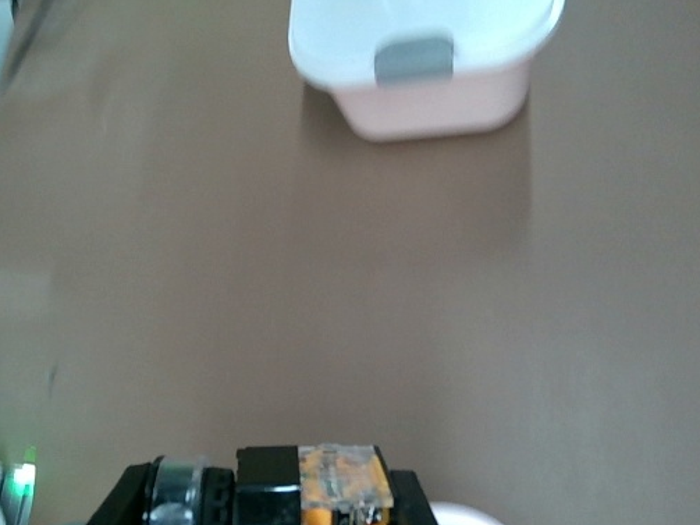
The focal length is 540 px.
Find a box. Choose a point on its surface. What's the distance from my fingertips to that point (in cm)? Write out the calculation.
Where the fingertips would meet: pixel (276, 493), depth ≈ 16.4 cm
Box: pixel (422, 48), depth ≈ 45.3 cm
Ahead = object depth - fingertip depth = 45.3 - 16.4 = 28.9 cm
Right of the fingertips ≈ 10.4 cm
Down from the fingertips ≈ -27.1 cm
Distance = √(ahead² + right² + down²) = √(28.9² + 10.4² + (-27.1)²) = 41.0 cm
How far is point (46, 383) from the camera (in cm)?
66.2
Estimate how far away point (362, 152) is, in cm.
61.5
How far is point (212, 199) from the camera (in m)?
0.661
